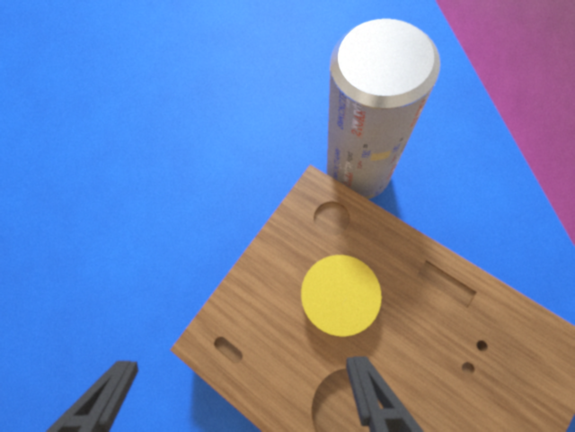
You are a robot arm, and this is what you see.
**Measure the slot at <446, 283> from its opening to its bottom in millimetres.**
4 millimeters

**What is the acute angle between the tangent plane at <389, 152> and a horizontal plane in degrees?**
90 deg

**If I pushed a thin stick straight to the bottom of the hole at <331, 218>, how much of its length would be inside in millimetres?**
4 millimeters

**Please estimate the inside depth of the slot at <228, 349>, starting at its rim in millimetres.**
6 millimeters

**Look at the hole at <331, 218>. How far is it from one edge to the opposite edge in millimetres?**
25 millimeters

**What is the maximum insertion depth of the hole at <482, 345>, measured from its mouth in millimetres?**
9 millimeters

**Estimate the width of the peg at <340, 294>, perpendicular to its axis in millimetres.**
47 millimeters

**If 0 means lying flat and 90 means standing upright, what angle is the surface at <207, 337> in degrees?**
0 deg

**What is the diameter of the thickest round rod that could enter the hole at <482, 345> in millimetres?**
6 millimeters

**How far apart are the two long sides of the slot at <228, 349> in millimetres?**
8 millimeters

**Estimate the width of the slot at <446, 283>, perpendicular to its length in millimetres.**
12 millimeters

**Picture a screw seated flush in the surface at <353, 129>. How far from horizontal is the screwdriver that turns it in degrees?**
0 deg

